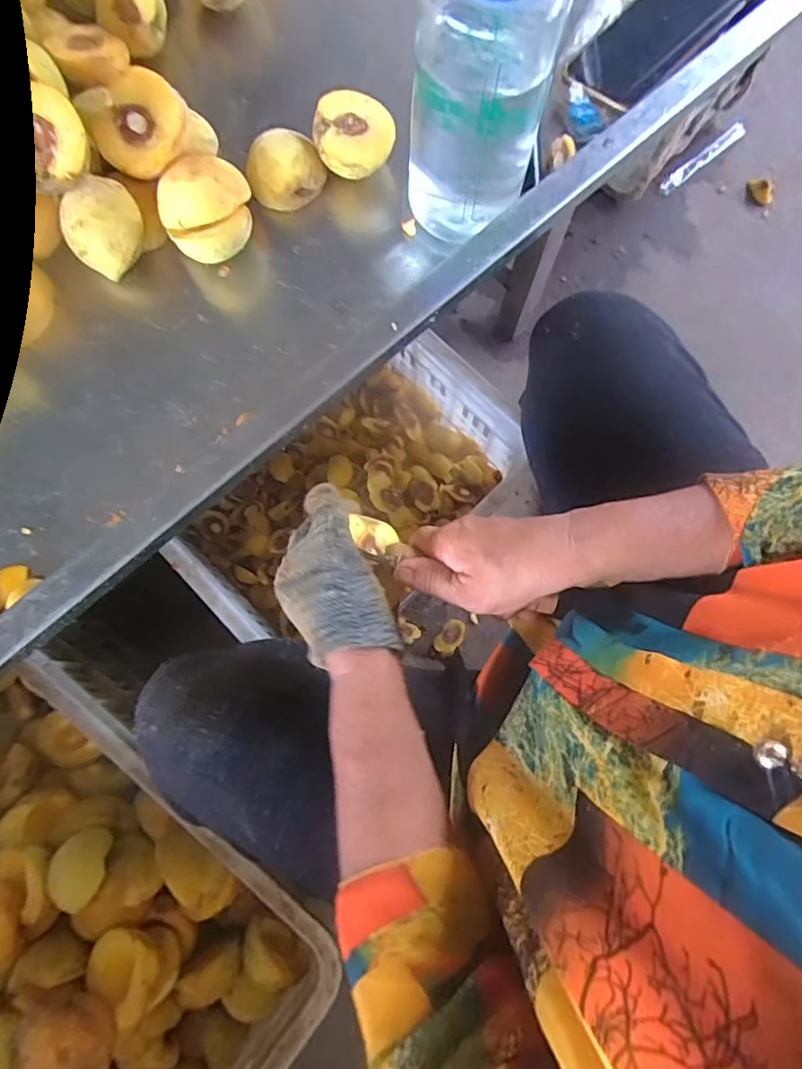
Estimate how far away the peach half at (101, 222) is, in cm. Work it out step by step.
Endpoints: (105, 177), (106, 279)
Physical span ≈ 8.1 cm
Apparent span = √((106 − 105)² + (279 − 177)²) = 102 px
Focal length ≈ 560 px
Distance from the camera = focal length × physical span ÷ apparent span = 560 × 8.1 ÷ 102 = 44.5 cm
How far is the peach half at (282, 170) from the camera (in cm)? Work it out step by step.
Endpoints: (286, 128), (286, 213)
Physical span ≈ 7.1 cm
Apparent span = 213 − 128 = 85 px
Distance from the camera = focal length × physical span ÷ apparent span = 560 × 7.1 ÷ 85 = 46.8 cm
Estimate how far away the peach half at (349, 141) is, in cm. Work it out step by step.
Endpoints: (353, 90), (353, 181)
Physical span ≈ 7.6 cm
Apparent span = 181 − 90 = 91 px
Distance from the camera = focal length × physical span ÷ apparent span = 560 × 7.6 ÷ 91 = 46.8 cm
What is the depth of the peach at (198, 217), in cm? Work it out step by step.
Endpoints: (204, 154), (204, 265)
Physical span ≈ 8.8 cm
Apparent span = 265 − 154 = 111 px
Distance from the camera = focal length × physical span ÷ apparent span = 560 × 8.8 ÷ 111 = 44.4 cm
